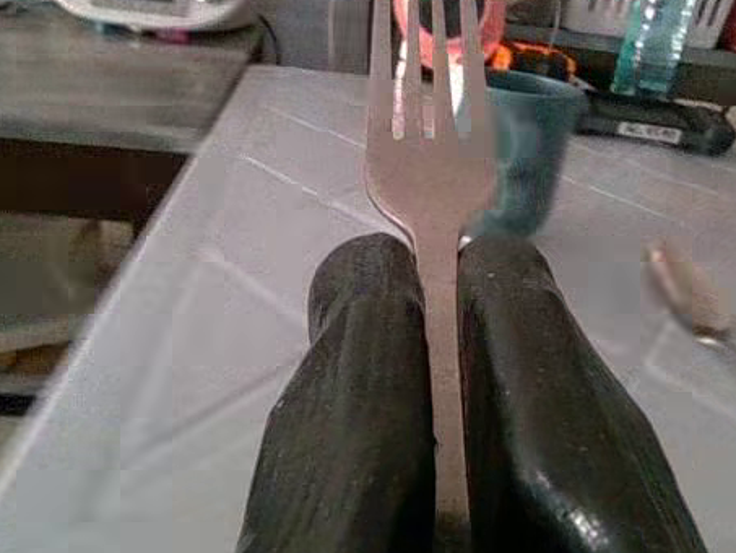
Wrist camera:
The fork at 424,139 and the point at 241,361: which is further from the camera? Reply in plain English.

The point at 241,361 is further away.

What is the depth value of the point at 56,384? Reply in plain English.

The camera is 22.8 centimeters from the point at 56,384.

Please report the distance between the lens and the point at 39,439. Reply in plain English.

The point at 39,439 sits about 20.3 centimeters away.

